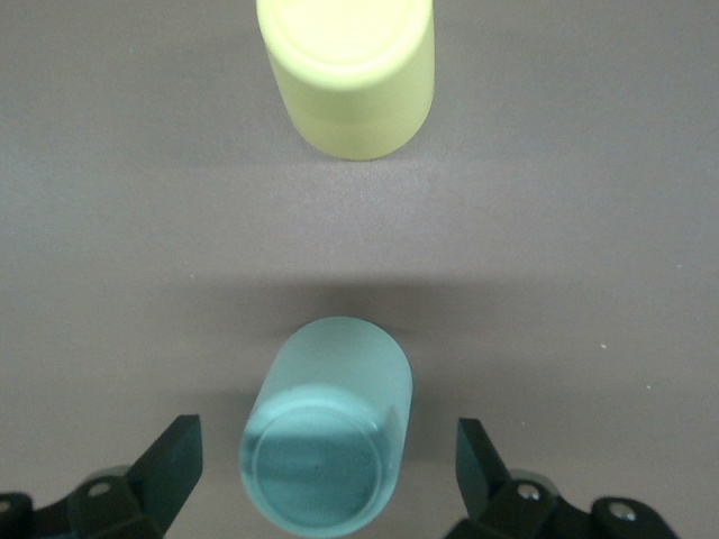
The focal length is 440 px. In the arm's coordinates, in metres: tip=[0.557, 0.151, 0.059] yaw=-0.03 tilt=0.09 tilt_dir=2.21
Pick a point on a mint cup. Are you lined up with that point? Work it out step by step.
Mint cup: pixel (325, 439)
Spot straight below the gripper: (333, 429)
Error right in the image ≈ 0.000 m
Error up in the image ≈ 0.004 m
Image right, in the arm's axes = (cos(yaw), sin(yaw)) = (cos(-0.03), sin(-0.03)) = (1.000, -0.030)
Image up, in the arm's axes = (-sin(yaw), cos(yaw)) = (0.030, 1.000)
Move = error right × image right + error up × image up = 0.000 × (1.000, -0.030) + 0.004 × (0.030, 1.000) = (0.000, 0.004) m
Goal = tip + move = (0.557, 0.151) + (0.000, 0.004) = (0.557, 0.155) m
Length of the move = √(0.000² + 0.004²) = 0.004 m
Lined up (within 0.02 m)? 0.004 < 0.02, so yes
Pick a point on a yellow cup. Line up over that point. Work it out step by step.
Yellow cup: pixel (347, 69)
Spot straight below the gripper: (333, 429)
Error right in the image ≈ 0.008 m
Error up in the image ≈ 0.125 m
Image right, in the arm's axes = (cos(yaw), sin(yaw)) = (cos(-0.03), sin(-0.03)) = (1.000, -0.030)
Image up, in the arm's axes = (-sin(yaw), cos(yaw)) = (0.030, 1.000)
Move = error right × image right + error up × image up = 0.008 × (1.000, -0.030) + 0.125 × (0.030, 1.000) = (0.012, 0.125) m
Goal = tip + move = (0.557, 0.151) + (0.012, 0.125) = (0.569, 0.276) m
Length of the move = √(0.012² + 0.125²) = 0.126 m
Lined up to begin with (within 0.02 m)? 0.126 ≥ 0.02, so no
